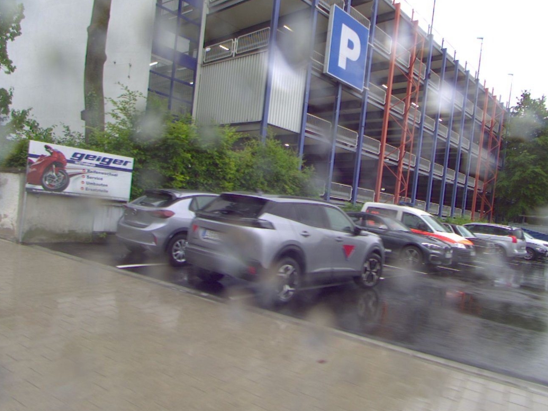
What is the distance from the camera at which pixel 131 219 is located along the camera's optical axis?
324 inches

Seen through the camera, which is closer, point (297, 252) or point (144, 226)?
point (297, 252)

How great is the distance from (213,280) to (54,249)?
3980 mm

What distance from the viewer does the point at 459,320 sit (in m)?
6.20

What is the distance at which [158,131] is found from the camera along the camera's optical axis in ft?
36.4

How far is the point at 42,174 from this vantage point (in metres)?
8.74

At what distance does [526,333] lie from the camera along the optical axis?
5.72 meters

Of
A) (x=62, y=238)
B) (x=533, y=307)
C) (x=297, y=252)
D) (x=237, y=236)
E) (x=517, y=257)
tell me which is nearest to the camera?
(x=237, y=236)

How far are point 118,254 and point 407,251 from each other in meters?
7.84

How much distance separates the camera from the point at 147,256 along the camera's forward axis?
872 centimetres

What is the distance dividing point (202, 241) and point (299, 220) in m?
1.45

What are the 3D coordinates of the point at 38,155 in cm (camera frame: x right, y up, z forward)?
(-481, 98, 868)

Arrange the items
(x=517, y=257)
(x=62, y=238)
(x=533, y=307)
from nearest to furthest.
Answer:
(x=533, y=307) → (x=62, y=238) → (x=517, y=257)

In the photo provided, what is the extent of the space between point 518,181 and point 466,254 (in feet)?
97.2

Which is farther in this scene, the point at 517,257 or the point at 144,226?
the point at 517,257

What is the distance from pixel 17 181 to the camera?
28.4 ft

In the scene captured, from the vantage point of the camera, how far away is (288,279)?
5986mm

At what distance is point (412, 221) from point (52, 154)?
39.8 feet

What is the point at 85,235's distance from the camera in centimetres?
955

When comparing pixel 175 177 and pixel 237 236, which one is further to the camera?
pixel 175 177

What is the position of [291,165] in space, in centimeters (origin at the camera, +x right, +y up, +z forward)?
(68, 140, 1547)

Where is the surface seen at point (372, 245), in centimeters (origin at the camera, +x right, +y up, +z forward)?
(184, -73, 774)

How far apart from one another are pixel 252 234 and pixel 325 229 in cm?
152
